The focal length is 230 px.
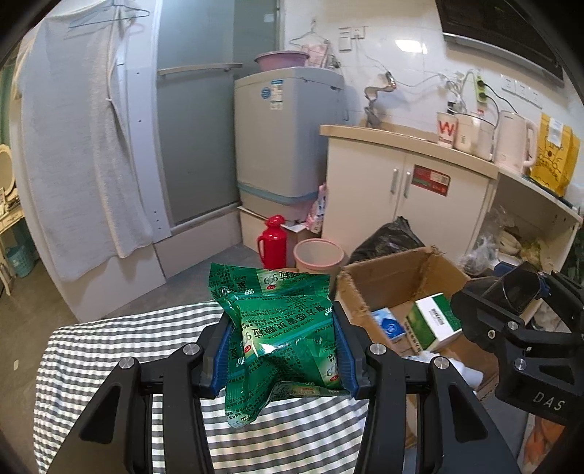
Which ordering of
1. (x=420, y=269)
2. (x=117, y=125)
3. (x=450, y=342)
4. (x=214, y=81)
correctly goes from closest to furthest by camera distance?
1. (x=450, y=342)
2. (x=420, y=269)
3. (x=117, y=125)
4. (x=214, y=81)

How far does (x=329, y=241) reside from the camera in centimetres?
112.3

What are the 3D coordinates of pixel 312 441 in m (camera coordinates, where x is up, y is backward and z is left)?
(-0.230, -0.197, -0.036)

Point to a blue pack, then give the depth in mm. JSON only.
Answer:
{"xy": [389, 325], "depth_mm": 370}

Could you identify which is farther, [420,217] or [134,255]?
[134,255]

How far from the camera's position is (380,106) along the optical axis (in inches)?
38.36

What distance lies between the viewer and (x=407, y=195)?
0.748 metres

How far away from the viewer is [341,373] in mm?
82

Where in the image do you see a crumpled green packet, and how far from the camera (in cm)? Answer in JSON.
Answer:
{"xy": [281, 328], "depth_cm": 9.4}

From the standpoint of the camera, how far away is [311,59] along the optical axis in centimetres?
103.8

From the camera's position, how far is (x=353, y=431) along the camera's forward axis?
20.1cm

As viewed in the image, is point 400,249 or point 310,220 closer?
point 400,249

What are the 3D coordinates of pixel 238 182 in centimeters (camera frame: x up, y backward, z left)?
(39.9, -127.6, 26.3)

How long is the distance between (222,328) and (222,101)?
51.45 inches

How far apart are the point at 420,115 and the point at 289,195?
2.735 feet

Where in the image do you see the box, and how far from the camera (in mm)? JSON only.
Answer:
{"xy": [383, 284], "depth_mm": 378}

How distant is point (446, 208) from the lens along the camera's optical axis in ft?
2.130

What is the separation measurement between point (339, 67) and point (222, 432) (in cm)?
160.6

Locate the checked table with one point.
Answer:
(109, 365)

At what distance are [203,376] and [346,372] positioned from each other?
2.11 inches

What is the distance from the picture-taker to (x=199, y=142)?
1.053 metres
